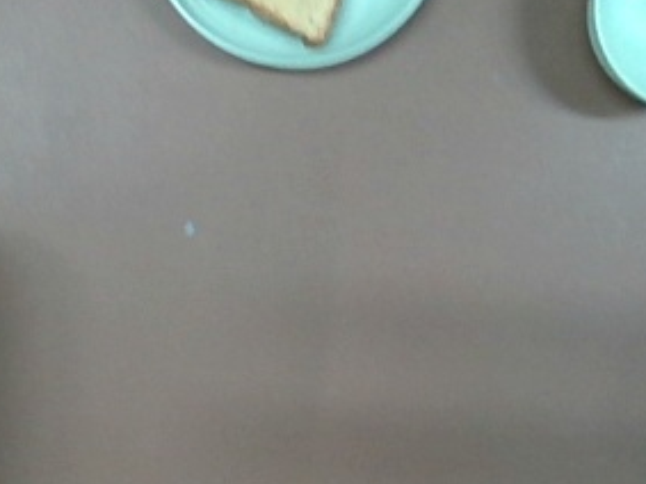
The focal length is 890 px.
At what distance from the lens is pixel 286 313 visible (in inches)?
24.43

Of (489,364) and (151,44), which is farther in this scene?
(489,364)

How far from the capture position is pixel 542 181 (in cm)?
63.5

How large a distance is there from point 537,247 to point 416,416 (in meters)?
0.146

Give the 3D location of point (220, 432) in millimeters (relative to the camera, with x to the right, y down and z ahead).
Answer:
(-74, 136, 621)

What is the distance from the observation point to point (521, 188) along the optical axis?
2.080 ft

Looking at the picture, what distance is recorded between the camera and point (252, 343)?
0.620 m

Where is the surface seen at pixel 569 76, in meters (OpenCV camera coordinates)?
(0.166, -0.111, 0.633)

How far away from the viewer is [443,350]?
2.084 feet

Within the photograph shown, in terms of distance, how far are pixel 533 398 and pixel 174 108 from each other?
325 millimetres

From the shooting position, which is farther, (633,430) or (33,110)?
(633,430)

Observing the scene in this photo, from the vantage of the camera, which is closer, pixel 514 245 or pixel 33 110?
pixel 33 110

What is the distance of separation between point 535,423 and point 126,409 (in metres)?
0.293

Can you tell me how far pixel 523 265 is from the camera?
0.638 metres

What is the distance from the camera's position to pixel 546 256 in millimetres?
639

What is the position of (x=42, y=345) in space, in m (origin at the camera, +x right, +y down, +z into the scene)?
(-0.198, 0.073, 0.603)

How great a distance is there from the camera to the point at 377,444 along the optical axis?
24.97 inches

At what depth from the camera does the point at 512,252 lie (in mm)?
636

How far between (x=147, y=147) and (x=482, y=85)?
232mm

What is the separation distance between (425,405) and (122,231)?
0.812 ft

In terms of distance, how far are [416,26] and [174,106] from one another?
0.564 feet
